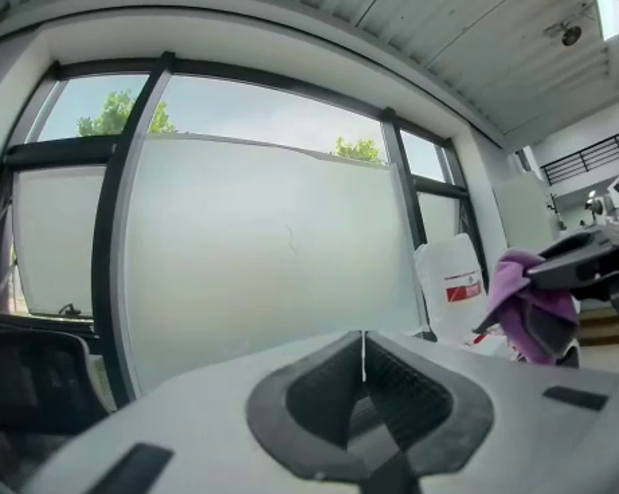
The distance from the purple cloth near (x=528, y=305) to pixel (x=361, y=140) is 153.9cm.
Measured point to point, pixel (x=402, y=367) and pixel (x=306, y=118) are 149.5cm apart.
The straight-line distance between pixel (x=377, y=338) and pixel (x=292, y=242) is 97.2cm.
In the comparison between pixel (x=306, y=118) and the purple cloth near (x=528, y=305), the closer to the camera is the purple cloth near (x=528, y=305).
